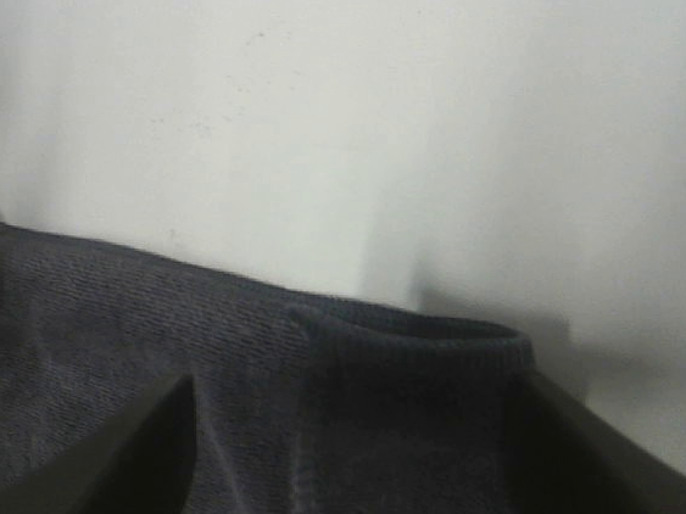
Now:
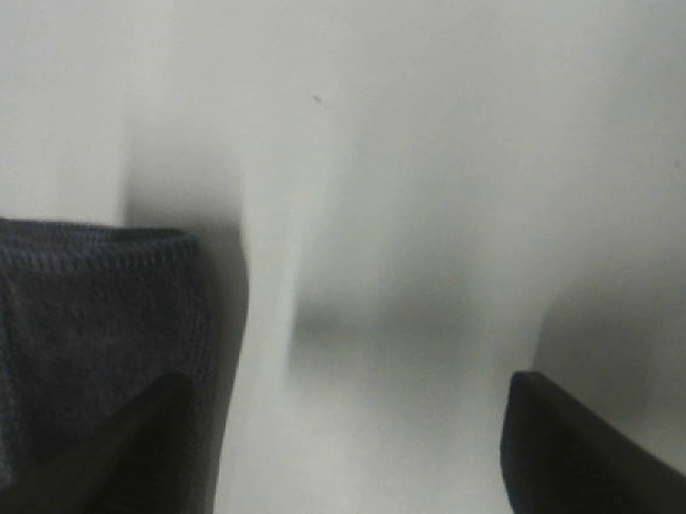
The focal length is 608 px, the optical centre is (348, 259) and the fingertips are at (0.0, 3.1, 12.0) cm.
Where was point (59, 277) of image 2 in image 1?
[412, 375]
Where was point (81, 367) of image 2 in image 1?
[384, 470]
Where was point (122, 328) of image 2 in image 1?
[454, 439]
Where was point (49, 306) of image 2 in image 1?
[387, 406]
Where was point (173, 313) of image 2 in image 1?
[511, 428]
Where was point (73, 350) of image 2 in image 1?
[383, 451]
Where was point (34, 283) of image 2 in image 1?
[380, 380]
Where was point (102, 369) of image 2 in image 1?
[407, 477]
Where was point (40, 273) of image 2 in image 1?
[388, 368]
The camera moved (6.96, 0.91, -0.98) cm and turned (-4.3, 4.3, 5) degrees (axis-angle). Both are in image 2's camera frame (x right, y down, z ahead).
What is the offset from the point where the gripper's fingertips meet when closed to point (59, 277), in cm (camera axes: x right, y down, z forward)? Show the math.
In image 1: (412, 375)
Lens distortion: small
With the camera's turn undone = (412, 375) rotated by (4.3, -4.3, -5) degrees = (373, 324)
Parallax in x = 373 - 59 = 314 px
Pixels from centre = 373 - 348 = 25 px
Depth = (focal length * move right - pixels from centre * move ahead) / parallax = (608 * 6.96 - 25 * (-0.98)) / 314 = (4231.68 - (-24.5)) / 314 = 4256.18 / 314 = 13.6 cm
Right of the camera = (x - centre x) * depth / focal length = (59 - 348) * 13.6 / 608 = -6.5 cm
Down from the camera = (y - centre y) * depth / focal length = (277 - 259) * 13.6 / 608 = 0.4 cm
From the fingertips = (right, down, depth) - fingertips = (-6.5, 0.4, 13.6) - (0.0, 3.1, 12.0) = (-6.5, -2.7, 1.6) cm
Between the fingers? no
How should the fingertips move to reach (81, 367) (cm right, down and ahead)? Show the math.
In image 1: (384, 470)
Lens distortion: small
With the camera's turn undone = (384, 470) rotated by (4.3, -4.3, -5) degrees = (354, 418)
Parallax in x = 354 - 81 = 273 px
Pixels from centre = 354 - 348 = 6 px
Depth = (focal length * move right - pixels from centre * move ahead) / parallax = (608 * 6.96 - 6 * (-0.98)) / 273 = (4231.68 - (-5.88)) / 273 = 4237.56 / 273 = 15.5 cm
Right of the camera = (x - centre x) * depth / focal length = (81 - 348) * 15.5 / 608 = -6.8 cm
Down from the camera = (y - centre y) * depth / focal length = (367 - 259) * 15.5 / 608 = 2.8 cm
From the fingertips = (right, down, depth) - fingertips = (-6.8, 2.8, 15.5) - (0.0, 3.1, 12.0) = (-6.8, -0.3, 3.5) cm
Between the fingers? no
